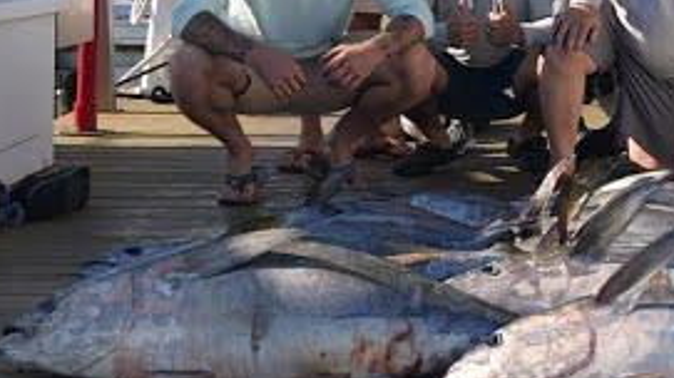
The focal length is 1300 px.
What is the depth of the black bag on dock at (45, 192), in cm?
473.4
